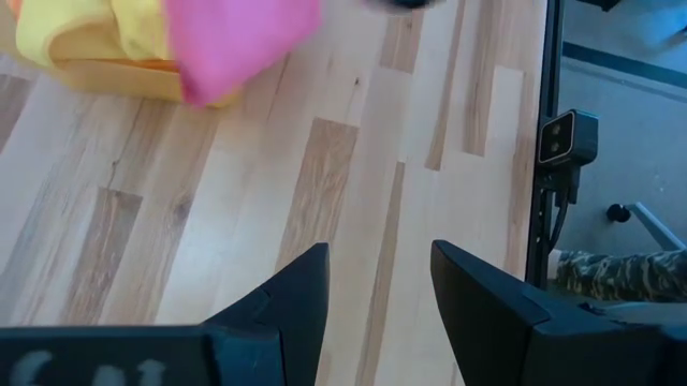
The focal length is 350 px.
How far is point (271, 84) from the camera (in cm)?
34.9
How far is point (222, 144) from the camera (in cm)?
33.0
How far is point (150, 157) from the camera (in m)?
0.32
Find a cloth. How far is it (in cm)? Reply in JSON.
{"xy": [638, 278], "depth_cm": 85.5}
